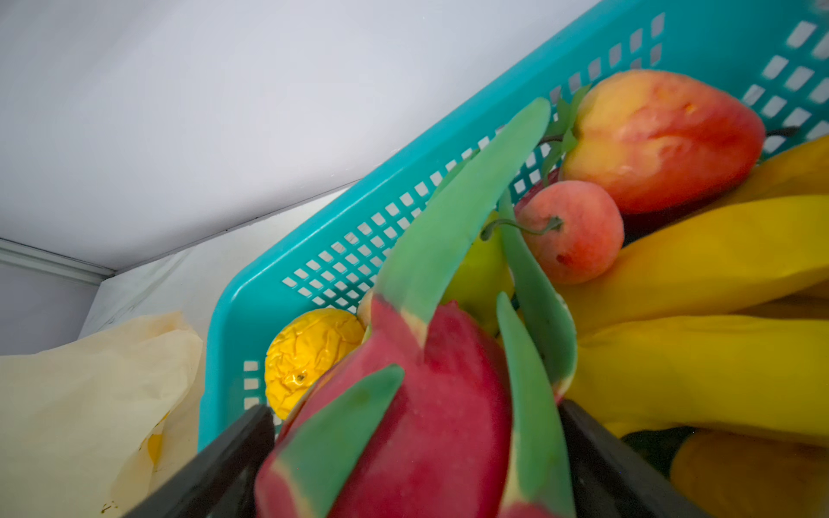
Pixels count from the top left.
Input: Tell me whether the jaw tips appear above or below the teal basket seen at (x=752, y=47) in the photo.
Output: Below.
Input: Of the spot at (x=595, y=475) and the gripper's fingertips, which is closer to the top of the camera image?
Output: The gripper's fingertips.
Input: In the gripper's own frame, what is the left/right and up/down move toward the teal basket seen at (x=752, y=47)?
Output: 0.167 m to the right, then 0.106 m up.
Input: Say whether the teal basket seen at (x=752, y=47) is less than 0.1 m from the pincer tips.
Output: No.
